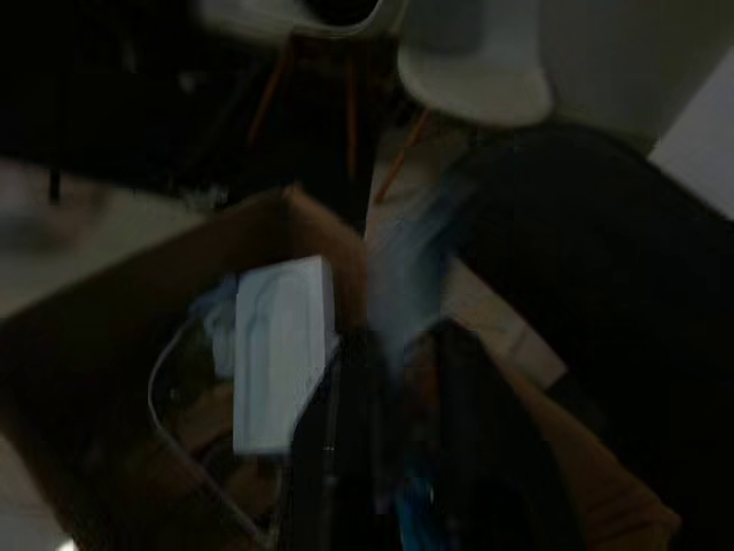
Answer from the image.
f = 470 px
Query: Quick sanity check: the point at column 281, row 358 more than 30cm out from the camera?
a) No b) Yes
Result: b
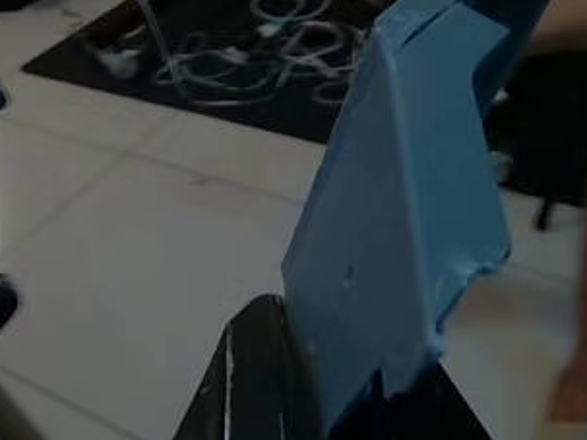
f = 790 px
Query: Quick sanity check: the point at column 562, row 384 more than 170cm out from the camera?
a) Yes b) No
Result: b
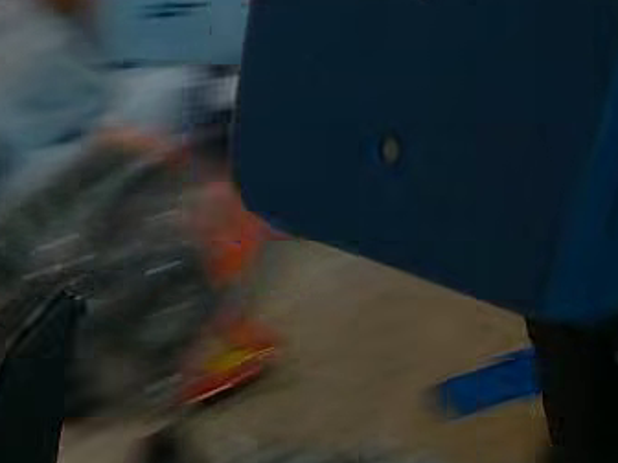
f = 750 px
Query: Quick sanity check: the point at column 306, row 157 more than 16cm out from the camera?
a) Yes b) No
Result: b
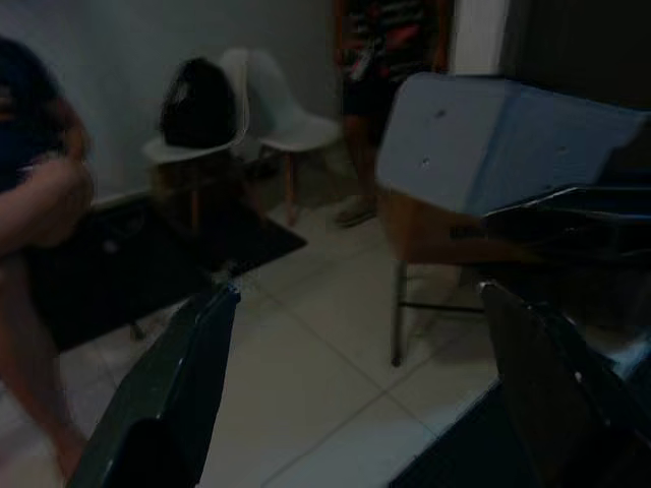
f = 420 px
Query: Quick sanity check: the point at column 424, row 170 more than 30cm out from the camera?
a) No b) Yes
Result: a
